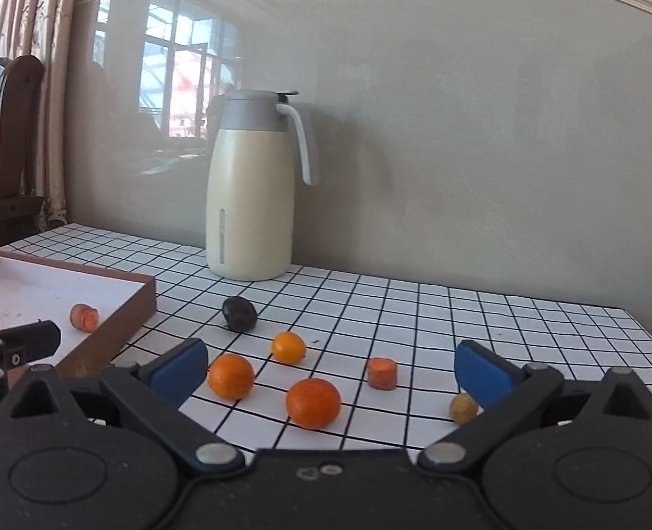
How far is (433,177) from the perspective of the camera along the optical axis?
0.590 metres

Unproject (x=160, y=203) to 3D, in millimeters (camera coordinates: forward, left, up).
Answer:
(730, 333, 122)

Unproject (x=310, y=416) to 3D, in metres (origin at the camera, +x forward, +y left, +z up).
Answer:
(0.278, 0.012, -0.114)

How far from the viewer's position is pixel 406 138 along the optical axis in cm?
58.4

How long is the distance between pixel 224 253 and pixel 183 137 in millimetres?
289

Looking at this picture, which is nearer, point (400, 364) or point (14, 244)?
point (400, 364)

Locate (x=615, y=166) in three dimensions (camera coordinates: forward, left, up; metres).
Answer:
(0.502, -0.481, 0.160)

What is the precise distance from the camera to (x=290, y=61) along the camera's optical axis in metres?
0.593

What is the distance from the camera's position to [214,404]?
0.306 metres

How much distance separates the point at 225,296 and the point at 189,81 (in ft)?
1.397

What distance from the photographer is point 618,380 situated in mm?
73

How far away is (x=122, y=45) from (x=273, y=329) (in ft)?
2.283

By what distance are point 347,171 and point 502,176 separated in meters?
0.252

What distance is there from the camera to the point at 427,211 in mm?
607

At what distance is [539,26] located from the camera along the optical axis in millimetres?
472

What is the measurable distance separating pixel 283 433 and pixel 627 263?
63.1 cm

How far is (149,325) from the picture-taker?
415 millimetres

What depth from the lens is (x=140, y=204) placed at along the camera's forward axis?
0.743m

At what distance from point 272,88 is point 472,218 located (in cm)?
39.8

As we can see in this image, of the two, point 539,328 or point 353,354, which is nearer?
point 353,354

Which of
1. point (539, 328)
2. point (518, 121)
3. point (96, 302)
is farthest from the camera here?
point (518, 121)

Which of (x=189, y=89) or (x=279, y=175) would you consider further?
(x=189, y=89)

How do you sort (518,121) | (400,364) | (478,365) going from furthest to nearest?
(518,121) → (400,364) → (478,365)
